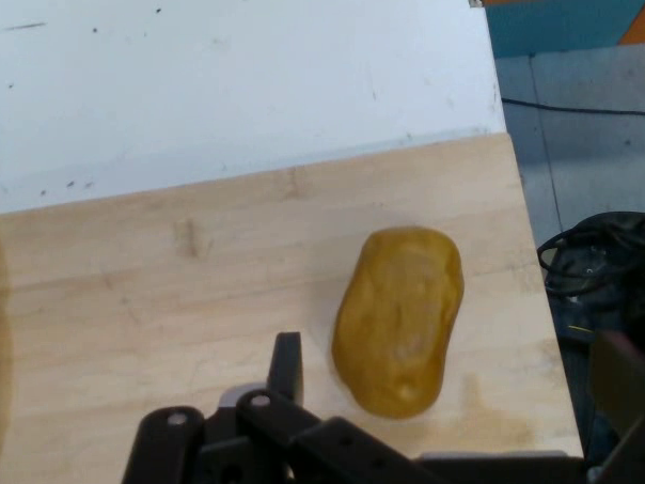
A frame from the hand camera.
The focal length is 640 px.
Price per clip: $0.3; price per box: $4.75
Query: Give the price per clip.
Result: $0.3 per clip
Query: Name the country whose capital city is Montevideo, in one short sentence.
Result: Montevideo is the capital of Uruguay.
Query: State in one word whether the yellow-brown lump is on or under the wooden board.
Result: On
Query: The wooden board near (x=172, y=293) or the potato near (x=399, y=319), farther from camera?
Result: wooden board
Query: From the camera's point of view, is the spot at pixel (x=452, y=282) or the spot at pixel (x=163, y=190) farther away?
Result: spot at pixel (x=163, y=190)
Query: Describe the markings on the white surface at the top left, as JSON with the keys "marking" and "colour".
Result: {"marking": "small specks", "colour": "dark"}
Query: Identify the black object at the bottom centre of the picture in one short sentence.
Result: It is part of a black robotic gripper.
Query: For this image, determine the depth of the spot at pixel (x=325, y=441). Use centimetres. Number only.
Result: 11.1
